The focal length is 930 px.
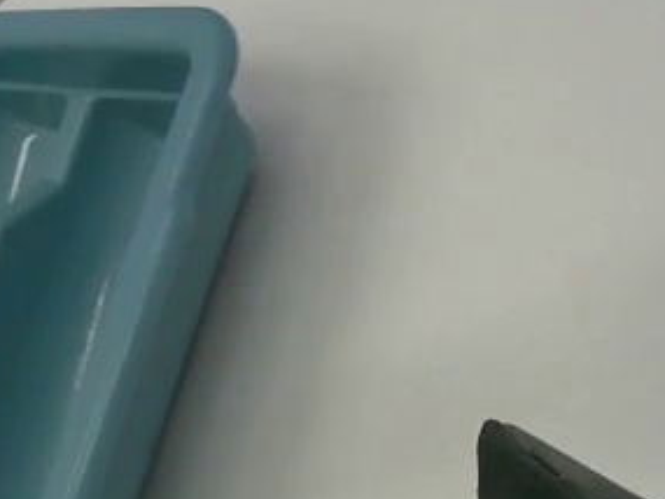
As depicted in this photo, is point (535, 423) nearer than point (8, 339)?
Yes

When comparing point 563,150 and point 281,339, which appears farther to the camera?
point 281,339

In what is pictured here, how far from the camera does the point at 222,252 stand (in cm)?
45.4

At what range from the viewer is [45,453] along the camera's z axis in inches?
17.67

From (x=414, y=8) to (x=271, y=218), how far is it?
116mm

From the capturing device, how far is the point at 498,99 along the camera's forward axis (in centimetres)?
39.7

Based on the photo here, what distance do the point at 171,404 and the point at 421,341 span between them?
0.441ft

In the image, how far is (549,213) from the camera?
36.7 centimetres

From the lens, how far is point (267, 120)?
46.7 cm

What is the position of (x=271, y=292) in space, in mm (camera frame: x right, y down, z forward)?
(-29, 21, 430)

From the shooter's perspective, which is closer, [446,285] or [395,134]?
[446,285]

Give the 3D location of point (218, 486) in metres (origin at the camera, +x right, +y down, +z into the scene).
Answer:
(-0.052, 0.108, 0.410)

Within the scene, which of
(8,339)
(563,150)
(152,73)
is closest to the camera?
(563,150)

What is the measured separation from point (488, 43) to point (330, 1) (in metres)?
0.098

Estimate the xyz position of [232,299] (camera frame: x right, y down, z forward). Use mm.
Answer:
(-49, 25, 441)

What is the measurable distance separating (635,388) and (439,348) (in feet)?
0.256

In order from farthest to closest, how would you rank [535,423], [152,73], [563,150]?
[152,73] → [563,150] → [535,423]

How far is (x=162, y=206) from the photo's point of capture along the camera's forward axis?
353 millimetres

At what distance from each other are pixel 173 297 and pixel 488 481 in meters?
0.254

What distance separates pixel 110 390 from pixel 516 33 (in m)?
0.223

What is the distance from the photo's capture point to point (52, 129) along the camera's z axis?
0.540m

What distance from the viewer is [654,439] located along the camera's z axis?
31.7 cm

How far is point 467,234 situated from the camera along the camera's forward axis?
1.258 feet
